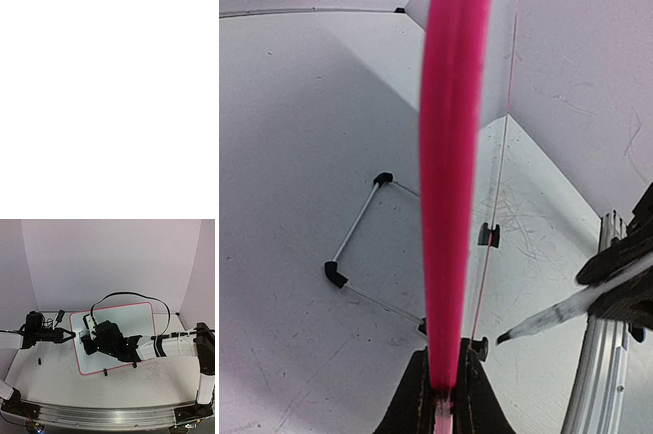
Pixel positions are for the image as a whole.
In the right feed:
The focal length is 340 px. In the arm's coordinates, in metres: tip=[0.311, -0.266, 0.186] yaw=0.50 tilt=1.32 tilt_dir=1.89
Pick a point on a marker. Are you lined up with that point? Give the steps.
Marker: at (585, 300)
Spot straight below the gripper: (302, 408)
Offset right in the picture ≈ 0.053 m
Offset up in the picture ≈ 0.027 m
Picture right, in the arm's axes = (cos(yaw), sin(yaw)) = (cos(0.50), sin(0.50)) = (0.878, 0.479)
Picture up, in the arm's axes = (-sin(yaw), cos(yaw)) = (-0.479, 0.878)
Move = offset right * picture right + offset up * picture up = 0.053 * (0.878, 0.479) + 0.027 * (-0.479, 0.878) = (0.034, 0.049) m
Goal = tip + move = (0.311, -0.266) + (0.034, 0.049) = (0.345, -0.217) m
Distance to move = sqrt(0.034^2 + 0.049^2) = 0.060 m
Lined up (within 0.02 m)? 0.060 >= 0.02, so no
